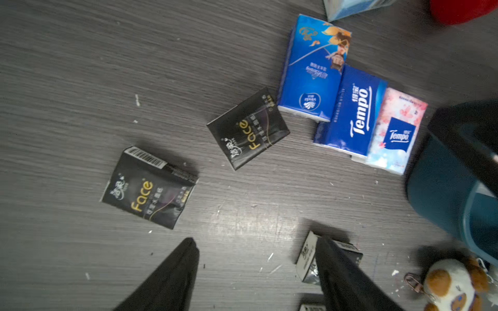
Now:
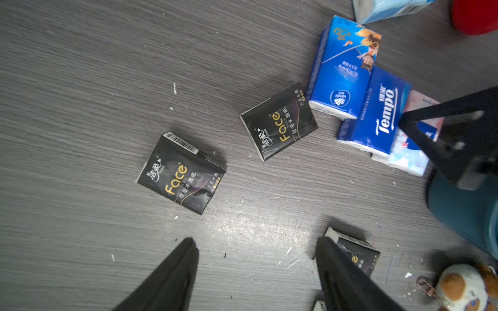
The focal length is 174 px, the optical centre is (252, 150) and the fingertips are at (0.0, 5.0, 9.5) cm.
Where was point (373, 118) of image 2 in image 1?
[347, 120]
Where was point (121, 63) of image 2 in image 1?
[77, 77]
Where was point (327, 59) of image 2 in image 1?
[294, 62]
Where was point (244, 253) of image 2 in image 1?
[224, 262]
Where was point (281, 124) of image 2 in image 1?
[250, 132]
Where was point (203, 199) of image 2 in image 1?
[173, 214]
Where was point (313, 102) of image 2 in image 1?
[282, 107]
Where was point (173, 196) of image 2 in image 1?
[141, 213]
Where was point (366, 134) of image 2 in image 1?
[341, 137]
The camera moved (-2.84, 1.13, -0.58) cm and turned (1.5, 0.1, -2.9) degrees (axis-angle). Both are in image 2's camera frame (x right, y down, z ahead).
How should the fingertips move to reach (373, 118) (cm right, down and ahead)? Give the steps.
Match in image 1: (347, 120)
Lens distortion: small
Corrected for the turn = (347, 120) rotated by (-1.5, -0.1, 2.9) degrees = (348, 129)
Shift in x = 348 - 373 = -25 px
Pixels from centre = 348 - 252 = 96 px
Depth = (focal length * move right - pixels from centre * move ahead) / shift = (174 * (-2.84) - 96 * (-0.58)) / (-25) = (-494.16 - (-55.68)) / (-25) = -438.48 / (-25) = 17.5 cm
Right of the camera ≈ 12.1 cm
Down from the camera ≈ -3.0 cm
From the fingertips = (right, down, depth) - fingertips = (12.1, -3.0, 17.5) - (0.0, 5.0, 9.5) = (12.1, -8.0, 8.0) cm
Is that point where the fingertips would close? no
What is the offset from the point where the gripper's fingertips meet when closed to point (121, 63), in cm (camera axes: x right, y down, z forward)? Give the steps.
Match in image 1: (77, 77)
Lens distortion: small
Corrected for the turn = (77, 77) rotated by (-1.5, -0.1, 2.9) degrees = (82, 74)
Shift in x = 82 - 121 = -39 px
Pixels from centre = 82 - 252 = -170 px
Depth = (focal length * move right - pixels from centre * move ahead) / shift = (174 * (-2.84) - (-170) * (-0.58)) / (-39) = (-494.16 - 98.6) / (-39) = -592.76 / (-39) = 15.2 cm
Right of the camera ≈ -11.5 cm
Down from the camera ≈ -7.2 cm
From the fingertips = (right, down, depth) - fingertips = (-11.5, -7.2, 15.2) - (0.0, 5.0, 9.5) = (-11.5, -12.2, 5.7) cm
Is that point where the fingertips would close? no
